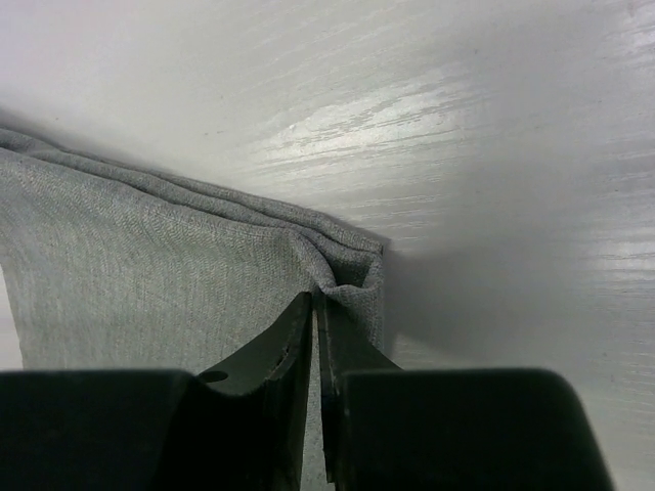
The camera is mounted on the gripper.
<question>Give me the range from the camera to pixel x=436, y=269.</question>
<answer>13.1 cm</answer>
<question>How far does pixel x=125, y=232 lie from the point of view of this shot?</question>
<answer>18.1 cm</answer>
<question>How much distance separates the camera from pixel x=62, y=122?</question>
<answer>18.5 cm</answer>
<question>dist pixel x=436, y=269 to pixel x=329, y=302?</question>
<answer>3.6 cm</answer>
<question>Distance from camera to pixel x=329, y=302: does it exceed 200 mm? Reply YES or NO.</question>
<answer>NO</answer>
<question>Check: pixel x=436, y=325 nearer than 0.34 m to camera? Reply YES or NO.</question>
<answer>YES</answer>
